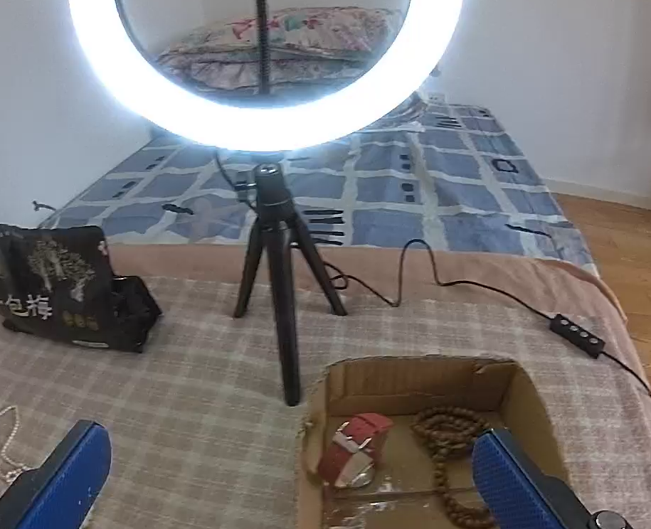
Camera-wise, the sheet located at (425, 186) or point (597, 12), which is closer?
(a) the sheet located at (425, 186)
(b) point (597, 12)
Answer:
(a) the sheet located at (425, 186)
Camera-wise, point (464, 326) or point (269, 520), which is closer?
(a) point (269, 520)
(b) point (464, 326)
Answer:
(a) point (269, 520)
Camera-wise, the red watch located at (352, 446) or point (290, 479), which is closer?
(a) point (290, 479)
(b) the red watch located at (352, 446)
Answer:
(b) the red watch located at (352, 446)
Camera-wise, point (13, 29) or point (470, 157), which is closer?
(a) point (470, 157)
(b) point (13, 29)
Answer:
(b) point (13, 29)
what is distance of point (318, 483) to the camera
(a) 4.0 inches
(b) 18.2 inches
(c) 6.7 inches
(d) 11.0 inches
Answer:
(d) 11.0 inches
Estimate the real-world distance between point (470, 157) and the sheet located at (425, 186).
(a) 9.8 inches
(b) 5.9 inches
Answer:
(a) 9.8 inches
